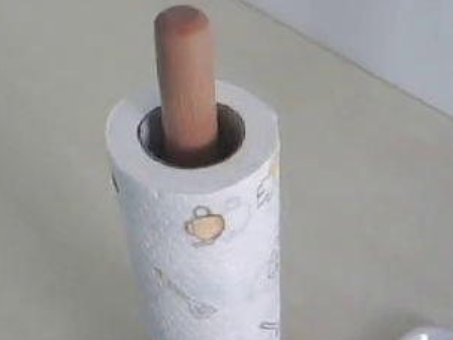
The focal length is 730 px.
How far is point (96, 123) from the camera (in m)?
0.77
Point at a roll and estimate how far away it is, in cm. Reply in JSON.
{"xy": [202, 226], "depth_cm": 31.4}
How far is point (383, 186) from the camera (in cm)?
69.7
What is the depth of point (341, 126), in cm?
75.8
